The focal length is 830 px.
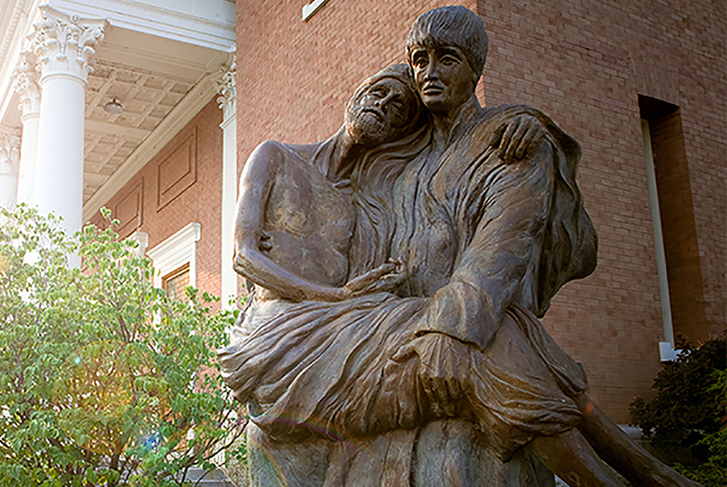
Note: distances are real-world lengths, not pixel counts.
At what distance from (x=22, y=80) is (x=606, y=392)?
39.9 ft

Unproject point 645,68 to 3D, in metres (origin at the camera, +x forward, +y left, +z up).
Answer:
(10.69, -3.65, 2.26)

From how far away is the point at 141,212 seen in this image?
22250 mm

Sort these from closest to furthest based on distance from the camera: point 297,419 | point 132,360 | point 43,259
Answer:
point 297,419
point 132,360
point 43,259

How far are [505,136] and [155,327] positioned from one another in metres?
5.08

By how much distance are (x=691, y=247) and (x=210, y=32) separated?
9715 millimetres

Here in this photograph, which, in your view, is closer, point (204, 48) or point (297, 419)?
point (297, 419)

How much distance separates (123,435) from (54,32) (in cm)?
1007

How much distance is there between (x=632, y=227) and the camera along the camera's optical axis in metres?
10.0

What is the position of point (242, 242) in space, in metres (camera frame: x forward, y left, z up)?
(2.68, 0.39, 0.00)

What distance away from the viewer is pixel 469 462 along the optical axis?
2.29 m

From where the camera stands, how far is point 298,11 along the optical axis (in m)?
12.9

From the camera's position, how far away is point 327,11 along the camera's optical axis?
12.1 meters

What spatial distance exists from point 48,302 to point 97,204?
20808 mm

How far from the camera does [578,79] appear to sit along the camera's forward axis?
32.7 ft

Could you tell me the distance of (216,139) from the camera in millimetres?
17641

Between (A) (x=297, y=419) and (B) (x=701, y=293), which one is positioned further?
(B) (x=701, y=293)

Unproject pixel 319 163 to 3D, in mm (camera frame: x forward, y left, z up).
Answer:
(2955, 157, 285)

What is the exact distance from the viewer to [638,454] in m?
2.43

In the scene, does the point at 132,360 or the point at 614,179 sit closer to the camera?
the point at 132,360

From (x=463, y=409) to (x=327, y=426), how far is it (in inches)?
15.6

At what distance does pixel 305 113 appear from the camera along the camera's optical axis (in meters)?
12.3

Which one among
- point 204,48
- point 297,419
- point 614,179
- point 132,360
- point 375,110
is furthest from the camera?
point 204,48
